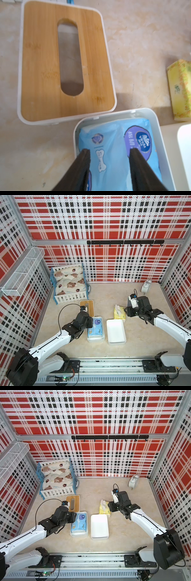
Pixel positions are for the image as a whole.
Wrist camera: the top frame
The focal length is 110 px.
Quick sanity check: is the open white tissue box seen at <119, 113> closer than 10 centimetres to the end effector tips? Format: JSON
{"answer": true}

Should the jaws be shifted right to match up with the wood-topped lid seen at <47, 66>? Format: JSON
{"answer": false}

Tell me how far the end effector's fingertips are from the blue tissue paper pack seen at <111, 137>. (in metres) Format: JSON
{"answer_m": 0.043}

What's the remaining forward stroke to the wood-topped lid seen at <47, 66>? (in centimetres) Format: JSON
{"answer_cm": 8.0}

